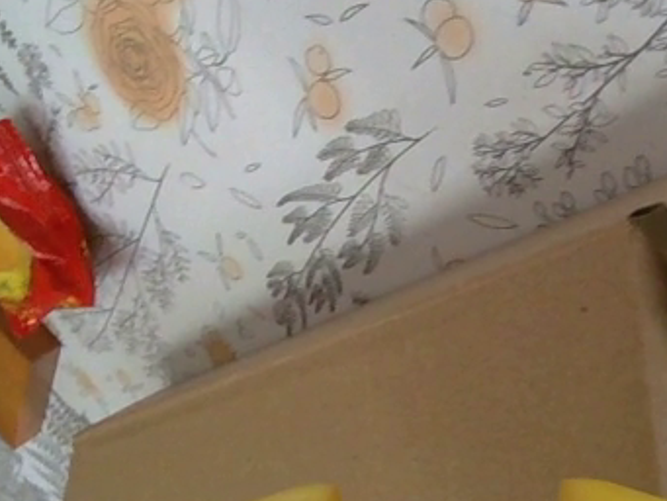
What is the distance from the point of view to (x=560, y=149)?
170 millimetres

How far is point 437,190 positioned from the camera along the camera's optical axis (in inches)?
7.85

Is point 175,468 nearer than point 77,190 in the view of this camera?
Yes

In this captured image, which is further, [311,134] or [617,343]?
[311,134]

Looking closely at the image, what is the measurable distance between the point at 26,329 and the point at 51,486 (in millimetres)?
211

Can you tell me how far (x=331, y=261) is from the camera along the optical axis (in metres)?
0.241

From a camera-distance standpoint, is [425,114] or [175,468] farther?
[175,468]

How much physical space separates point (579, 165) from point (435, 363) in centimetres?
5.7

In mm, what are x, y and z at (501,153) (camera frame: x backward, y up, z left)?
(-180, 23, -41)

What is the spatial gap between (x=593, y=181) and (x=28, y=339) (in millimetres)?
318

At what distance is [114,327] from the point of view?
36.1 cm

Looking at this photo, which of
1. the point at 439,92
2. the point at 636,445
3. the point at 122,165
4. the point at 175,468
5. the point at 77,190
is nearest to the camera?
the point at 636,445

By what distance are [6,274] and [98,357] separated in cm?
7.2

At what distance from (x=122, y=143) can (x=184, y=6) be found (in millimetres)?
72

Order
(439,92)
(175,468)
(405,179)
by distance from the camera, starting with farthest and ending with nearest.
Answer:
1. (175,468)
2. (405,179)
3. (439,92)

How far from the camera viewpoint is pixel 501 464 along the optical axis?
0.428 feet

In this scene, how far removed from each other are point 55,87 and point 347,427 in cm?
18.9

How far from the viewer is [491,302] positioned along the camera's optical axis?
0.466 feet

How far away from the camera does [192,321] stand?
314 mm

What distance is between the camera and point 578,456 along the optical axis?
11.7 cm

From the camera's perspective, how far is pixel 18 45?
0.969 ft

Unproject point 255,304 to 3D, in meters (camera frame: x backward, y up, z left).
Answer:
(-0.280, -0.019, 0.027)

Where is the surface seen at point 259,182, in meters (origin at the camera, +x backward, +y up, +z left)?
(-0.245, 0.021, 0.023)
